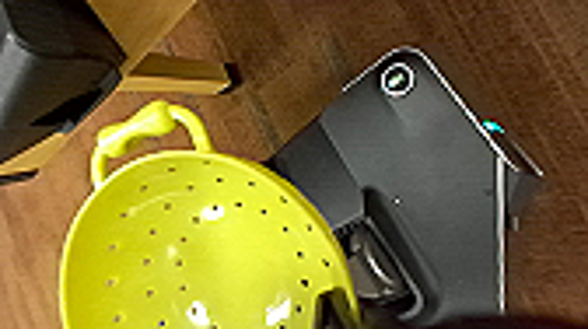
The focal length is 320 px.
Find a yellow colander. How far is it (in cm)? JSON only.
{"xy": [201, 250], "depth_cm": 16.8}
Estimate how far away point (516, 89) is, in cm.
69.0
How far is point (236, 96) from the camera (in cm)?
113.2
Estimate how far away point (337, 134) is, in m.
0.63
